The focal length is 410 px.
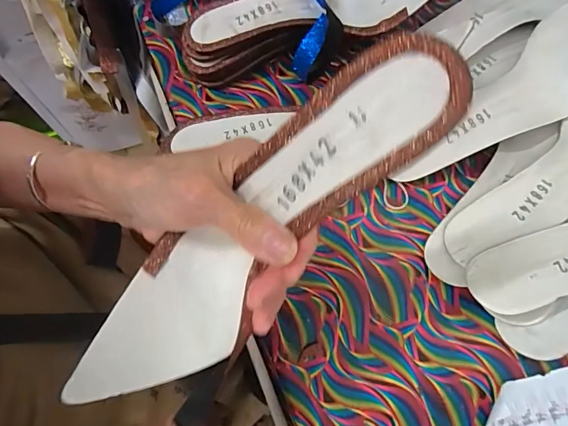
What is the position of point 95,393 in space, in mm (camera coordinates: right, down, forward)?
(-106, 101, 222)

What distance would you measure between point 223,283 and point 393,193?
0.197 metres

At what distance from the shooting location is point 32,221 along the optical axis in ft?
1.482

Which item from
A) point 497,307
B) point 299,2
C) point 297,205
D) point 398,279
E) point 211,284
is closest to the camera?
point 297,205

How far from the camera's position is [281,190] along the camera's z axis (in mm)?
219

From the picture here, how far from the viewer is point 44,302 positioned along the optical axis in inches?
14.94

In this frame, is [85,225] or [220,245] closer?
[220,245]

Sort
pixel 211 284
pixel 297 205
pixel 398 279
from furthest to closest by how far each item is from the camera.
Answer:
pixel 398 279 → pixel 211 284 → pixel 297 205

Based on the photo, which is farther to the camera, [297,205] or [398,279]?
[398,279]

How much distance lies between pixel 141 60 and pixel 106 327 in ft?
1.311

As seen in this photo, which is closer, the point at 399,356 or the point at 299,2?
the point at 399,356

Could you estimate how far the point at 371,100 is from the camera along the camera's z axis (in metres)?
0.195

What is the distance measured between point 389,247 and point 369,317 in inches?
2.56

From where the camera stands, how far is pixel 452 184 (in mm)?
383

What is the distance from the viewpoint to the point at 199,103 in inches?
16.57

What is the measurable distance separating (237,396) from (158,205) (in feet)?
1.381

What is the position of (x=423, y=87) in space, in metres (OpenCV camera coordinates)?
(0.062, -0.056, 0.187)

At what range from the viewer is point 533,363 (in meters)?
0.322

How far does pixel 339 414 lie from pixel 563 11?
15.03 inches

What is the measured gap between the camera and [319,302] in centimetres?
34.2

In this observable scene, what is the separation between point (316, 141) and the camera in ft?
0.676

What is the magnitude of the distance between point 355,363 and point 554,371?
151 mm

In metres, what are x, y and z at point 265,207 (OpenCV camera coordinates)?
(-0.011, -0.003, 0.225)
